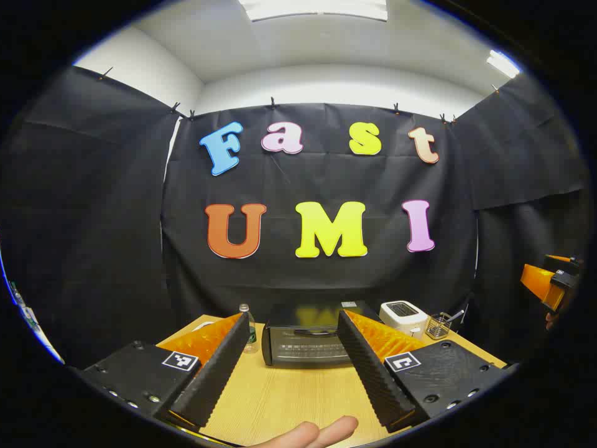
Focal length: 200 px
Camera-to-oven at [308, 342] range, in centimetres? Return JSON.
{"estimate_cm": 41.8}
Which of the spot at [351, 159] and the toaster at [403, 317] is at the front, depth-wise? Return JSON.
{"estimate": "toaster at [403, 317]"}
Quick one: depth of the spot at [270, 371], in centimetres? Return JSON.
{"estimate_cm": 42.0}
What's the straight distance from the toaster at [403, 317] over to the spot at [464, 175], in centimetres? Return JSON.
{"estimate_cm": 92.7}
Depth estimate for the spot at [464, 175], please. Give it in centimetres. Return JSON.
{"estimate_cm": 79.0}
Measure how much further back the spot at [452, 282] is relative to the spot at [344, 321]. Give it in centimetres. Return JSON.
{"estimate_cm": 60.5}
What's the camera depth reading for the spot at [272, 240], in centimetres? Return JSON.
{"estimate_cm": 89.1}
